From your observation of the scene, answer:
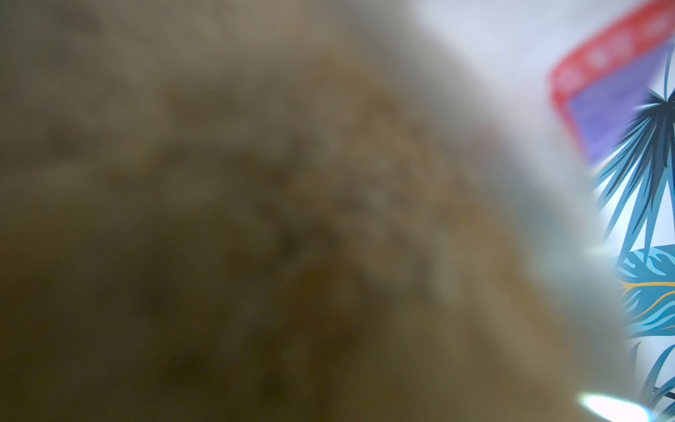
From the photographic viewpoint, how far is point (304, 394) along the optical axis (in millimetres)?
66

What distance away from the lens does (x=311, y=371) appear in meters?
0.070

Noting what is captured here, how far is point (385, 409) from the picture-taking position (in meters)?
0.060

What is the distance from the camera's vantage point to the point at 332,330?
7.4 centimetres

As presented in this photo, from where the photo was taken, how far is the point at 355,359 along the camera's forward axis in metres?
0.079

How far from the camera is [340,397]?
0.227 ft
